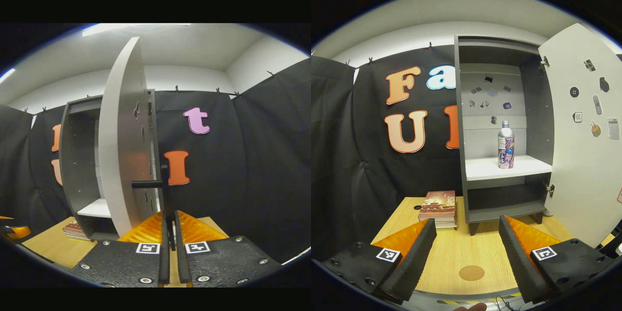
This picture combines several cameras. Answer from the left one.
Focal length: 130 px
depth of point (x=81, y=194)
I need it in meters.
0.566 meters.
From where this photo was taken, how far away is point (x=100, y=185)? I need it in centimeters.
79.8 centimeters.
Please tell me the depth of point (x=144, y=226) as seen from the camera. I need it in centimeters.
10.3 centimeters.
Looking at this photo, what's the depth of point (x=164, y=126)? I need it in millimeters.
990 millimeters.
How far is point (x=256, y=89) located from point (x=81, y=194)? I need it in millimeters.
1619 millimeters.
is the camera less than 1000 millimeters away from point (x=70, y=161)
Yes.
